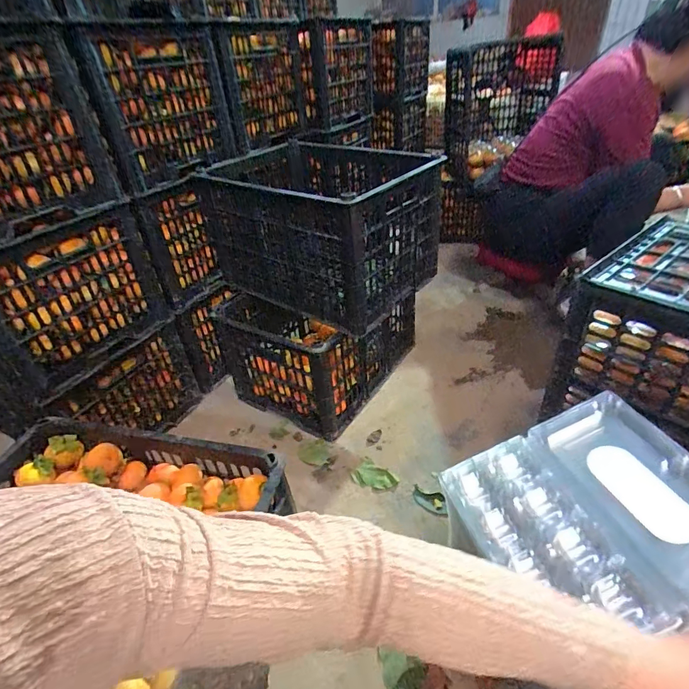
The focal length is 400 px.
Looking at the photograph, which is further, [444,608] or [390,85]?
[390,85]

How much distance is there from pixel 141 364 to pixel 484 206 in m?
1.331

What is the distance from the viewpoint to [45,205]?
2.327ft

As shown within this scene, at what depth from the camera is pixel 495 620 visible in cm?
27.8

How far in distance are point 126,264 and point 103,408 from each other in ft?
1.066

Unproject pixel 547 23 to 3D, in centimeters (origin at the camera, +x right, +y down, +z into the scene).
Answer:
(106.9, -168.7, 212.4)

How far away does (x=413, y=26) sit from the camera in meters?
1.720

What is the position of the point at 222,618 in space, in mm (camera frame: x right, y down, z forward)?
(-66, 148, 219)

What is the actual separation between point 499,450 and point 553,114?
120.2 cm

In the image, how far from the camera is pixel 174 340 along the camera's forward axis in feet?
3.448

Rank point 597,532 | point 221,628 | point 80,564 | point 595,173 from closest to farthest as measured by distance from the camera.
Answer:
1. point 80,564
2. point 221,628
3. point 597,532
4. point 595,173

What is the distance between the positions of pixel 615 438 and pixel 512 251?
3.941 feet

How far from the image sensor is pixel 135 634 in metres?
0.195

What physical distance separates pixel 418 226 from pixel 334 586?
847mm

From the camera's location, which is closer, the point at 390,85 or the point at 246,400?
the point at 246,400

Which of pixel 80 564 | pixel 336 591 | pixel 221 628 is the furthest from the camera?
pixel 336 591

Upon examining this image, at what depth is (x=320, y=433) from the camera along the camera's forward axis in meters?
1.048

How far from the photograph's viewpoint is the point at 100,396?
0.895 m

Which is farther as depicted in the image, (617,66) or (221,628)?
(617,66)

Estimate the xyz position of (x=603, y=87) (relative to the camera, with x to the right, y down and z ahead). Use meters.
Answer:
(0.761, -0.754, 1.186)

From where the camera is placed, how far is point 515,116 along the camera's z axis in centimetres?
200.2

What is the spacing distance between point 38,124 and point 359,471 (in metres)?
0.886

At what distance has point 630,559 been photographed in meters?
0.463
